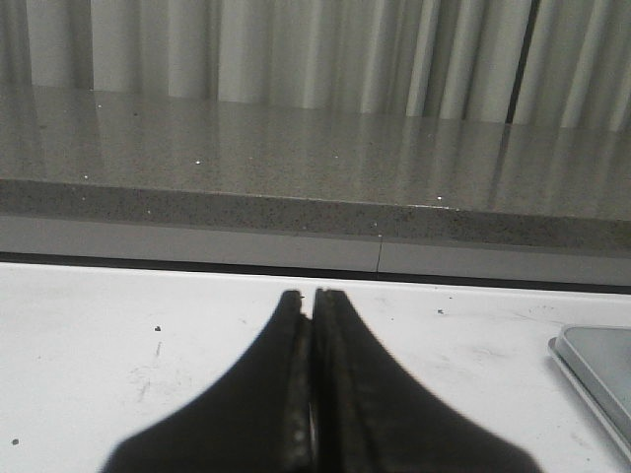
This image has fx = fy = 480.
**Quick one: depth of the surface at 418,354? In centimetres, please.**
43.8 centimetres, roughly.

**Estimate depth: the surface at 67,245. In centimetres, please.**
I'd say 53.9 centimetres.

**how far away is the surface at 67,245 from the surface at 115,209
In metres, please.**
approx 0.075 metres

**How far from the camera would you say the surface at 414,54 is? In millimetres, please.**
Its depth is about 1097 millimetres.

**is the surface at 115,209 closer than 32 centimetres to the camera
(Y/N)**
N

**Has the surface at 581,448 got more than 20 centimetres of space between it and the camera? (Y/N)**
Y

